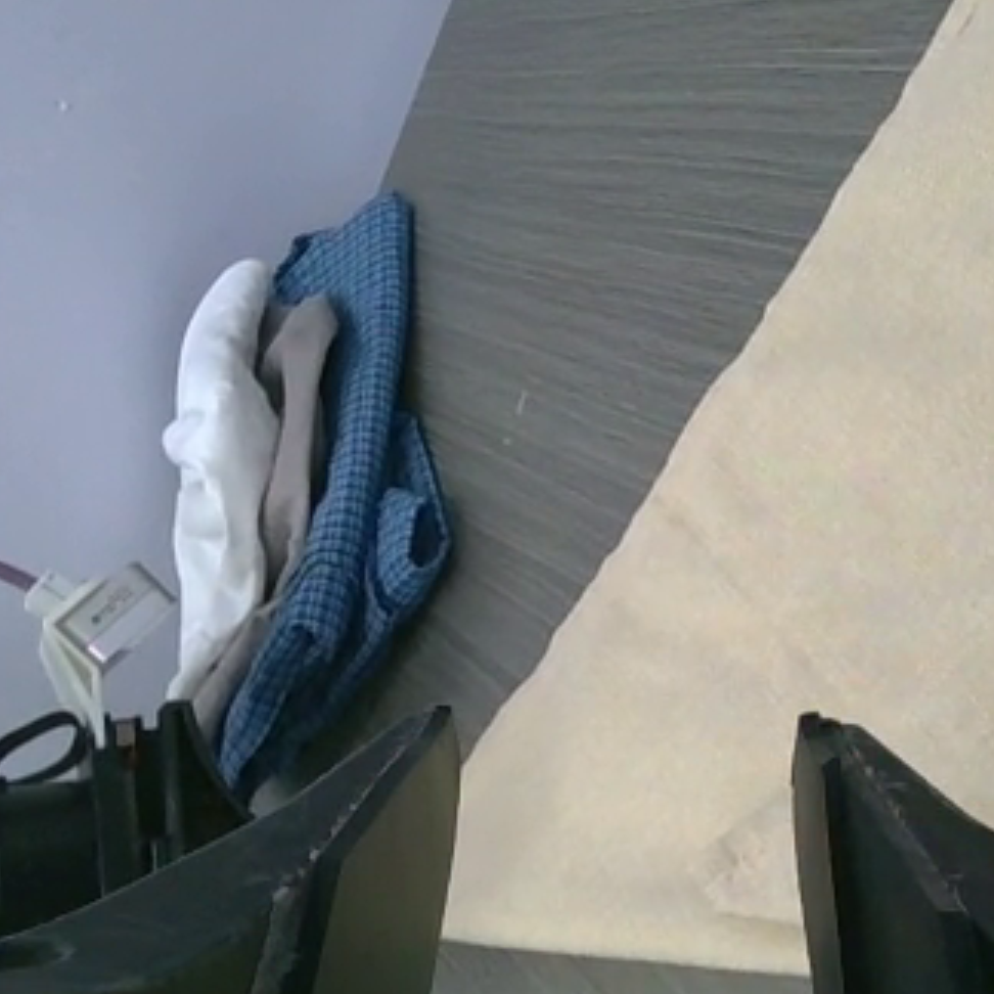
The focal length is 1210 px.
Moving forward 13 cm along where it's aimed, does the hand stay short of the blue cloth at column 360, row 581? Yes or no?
Yes.
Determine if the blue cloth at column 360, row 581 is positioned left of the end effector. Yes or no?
Yes.
